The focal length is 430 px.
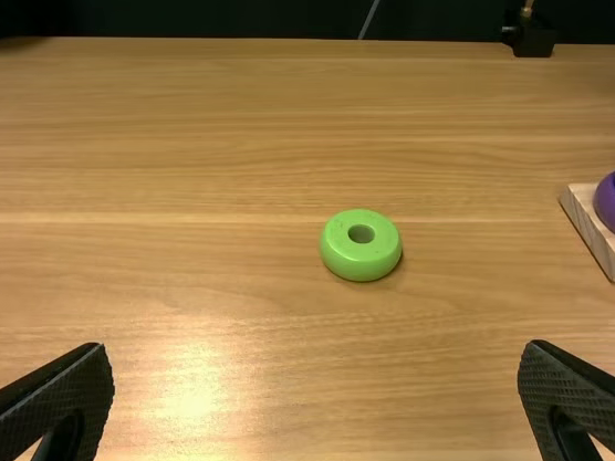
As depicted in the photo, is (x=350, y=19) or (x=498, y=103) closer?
(x=498, y=103)

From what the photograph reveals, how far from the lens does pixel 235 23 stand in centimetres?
56.4

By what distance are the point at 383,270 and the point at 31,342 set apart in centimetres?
20.4

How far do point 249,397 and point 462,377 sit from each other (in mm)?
111

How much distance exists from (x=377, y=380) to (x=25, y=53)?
57.0 cm

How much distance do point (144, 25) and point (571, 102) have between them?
1.731 feet

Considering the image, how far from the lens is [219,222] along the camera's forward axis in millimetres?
310

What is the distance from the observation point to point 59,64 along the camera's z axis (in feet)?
1.65

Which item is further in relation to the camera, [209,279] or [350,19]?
[350,19]

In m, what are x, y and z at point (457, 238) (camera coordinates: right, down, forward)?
(0.105, 0.005, 0.301)

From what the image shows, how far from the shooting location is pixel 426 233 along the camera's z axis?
30.5cm

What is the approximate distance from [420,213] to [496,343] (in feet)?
0.36

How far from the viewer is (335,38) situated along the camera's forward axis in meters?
0.58

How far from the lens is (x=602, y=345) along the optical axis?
0.24 metres

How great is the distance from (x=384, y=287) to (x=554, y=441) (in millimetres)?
198

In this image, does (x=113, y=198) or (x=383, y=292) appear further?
(x=113, y=198)

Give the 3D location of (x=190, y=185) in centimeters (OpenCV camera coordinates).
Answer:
(-9.2, -3.6, 34.2)

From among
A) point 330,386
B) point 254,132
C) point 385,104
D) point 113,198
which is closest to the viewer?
point 330,386

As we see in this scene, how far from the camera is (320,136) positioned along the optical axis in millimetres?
394

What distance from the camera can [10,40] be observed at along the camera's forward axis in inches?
21.96

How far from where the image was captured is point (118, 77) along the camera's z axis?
480 mm

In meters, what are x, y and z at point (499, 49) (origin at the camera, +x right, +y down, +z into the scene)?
(0.250, -0.236, 0.551)

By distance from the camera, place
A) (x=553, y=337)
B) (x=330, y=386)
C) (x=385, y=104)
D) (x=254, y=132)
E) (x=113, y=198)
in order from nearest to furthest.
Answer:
(x=330, y=386) < (x=553, y=337) < (x=113, y=198) < (x=254, y=132) < (x=385, y=104)
